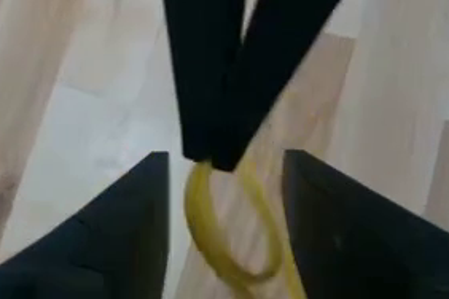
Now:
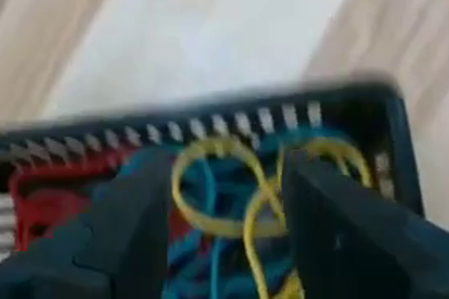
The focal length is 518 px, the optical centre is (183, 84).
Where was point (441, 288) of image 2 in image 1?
on the gripper
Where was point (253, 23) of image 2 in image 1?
hidden
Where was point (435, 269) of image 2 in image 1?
on the gripper
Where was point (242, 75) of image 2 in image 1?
out of view
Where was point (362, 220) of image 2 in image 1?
on the gripper
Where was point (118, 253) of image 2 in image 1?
on the gripper
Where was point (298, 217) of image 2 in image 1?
on the gripper
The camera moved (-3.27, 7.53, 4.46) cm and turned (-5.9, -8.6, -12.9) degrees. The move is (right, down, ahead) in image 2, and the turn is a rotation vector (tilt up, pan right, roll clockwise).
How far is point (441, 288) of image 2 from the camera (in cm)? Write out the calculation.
Match in image 1: it moves with the camera, so can't triangulate
Estimated depth: about 5.5 cm
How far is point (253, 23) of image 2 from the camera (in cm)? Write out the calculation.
Match in image 1: hidden, so can't triangulate
Estimated depth: about 19.9 cm
